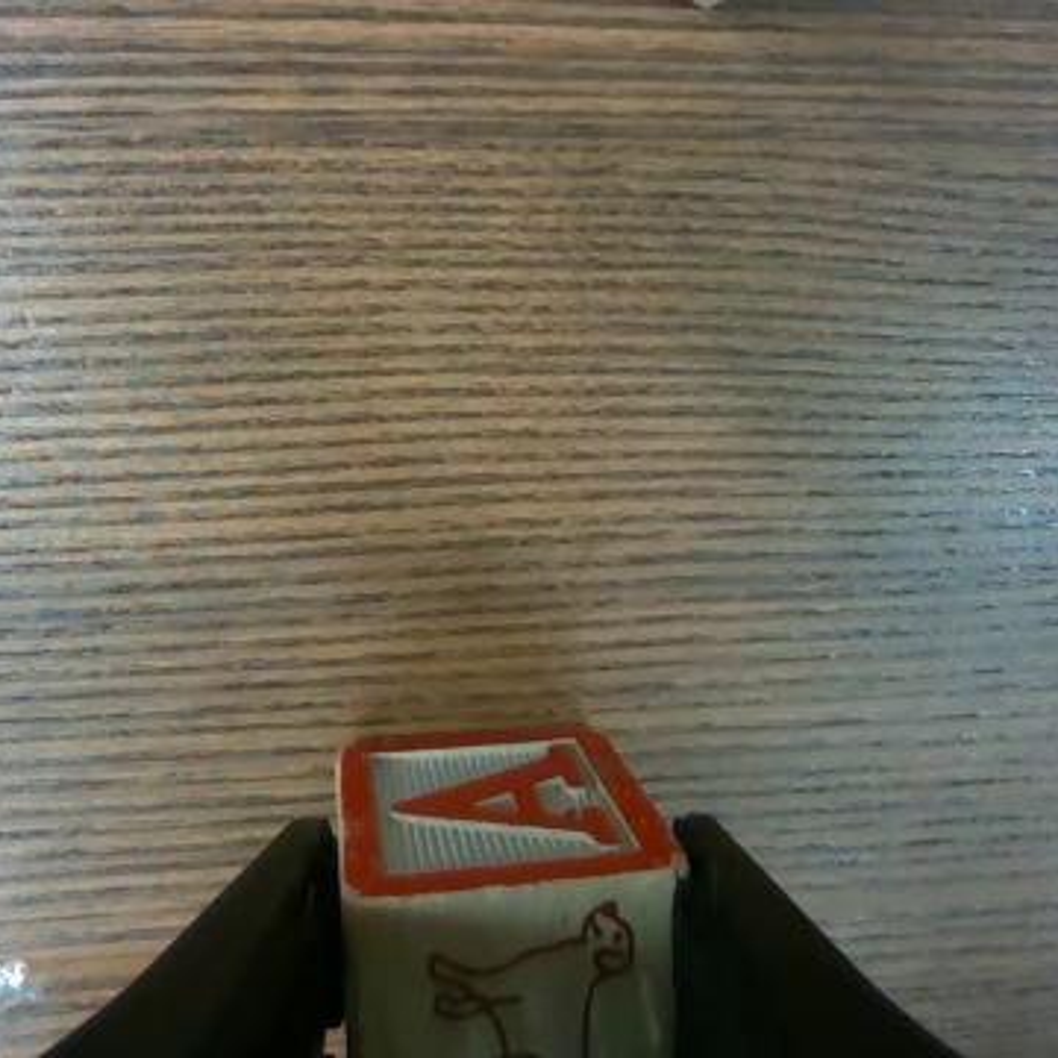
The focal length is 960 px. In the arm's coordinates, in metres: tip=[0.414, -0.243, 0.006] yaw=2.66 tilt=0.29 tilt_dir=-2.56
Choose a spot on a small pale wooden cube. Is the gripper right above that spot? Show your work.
Small pale wooden cube: at (509, 847)
Where the gripper would land: (499, 868)
Gap right in the image ≈ -0.001 m
Gap up in the image ≈ 0.010 m
Image right, in the arm's axes = (cos(yaw), sin(yaw)) = (cos(2.66), sin(2.66)) = (-0.886, 0.463)
Image up, in the arm's axes = (-sin(yaw), cos(yaw)) = (-0.463, -0.886)
Move = gap right × image right + gap up × image up = -0.001 × (-0.886, 0.463) + 0.010 × (-0.463, -0.886) = (-0.004, -0.009) m
Target = tip + move = (0.414, -0.243) + (-0.004, -0.009) = (0.410, -0.252) m
Length of the move = √((-0.004)² + (-0.009)²) = 0.010 m
Lined up (within 0.02 m)? 0.010 < 0.02, so yes
